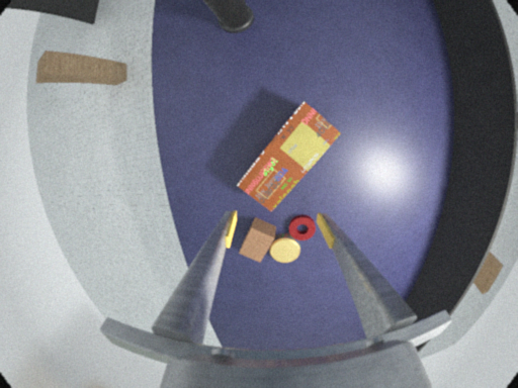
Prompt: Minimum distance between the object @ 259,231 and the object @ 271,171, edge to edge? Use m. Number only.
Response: 0.077

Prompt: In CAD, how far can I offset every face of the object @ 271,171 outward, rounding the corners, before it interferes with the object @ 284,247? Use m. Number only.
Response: 0.109

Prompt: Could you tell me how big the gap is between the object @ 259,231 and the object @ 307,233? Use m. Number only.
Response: 0.035

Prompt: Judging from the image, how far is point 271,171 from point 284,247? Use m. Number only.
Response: 0.231

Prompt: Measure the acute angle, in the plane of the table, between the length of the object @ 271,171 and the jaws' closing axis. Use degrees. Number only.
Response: 54

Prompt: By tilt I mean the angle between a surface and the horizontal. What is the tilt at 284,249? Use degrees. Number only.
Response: 0

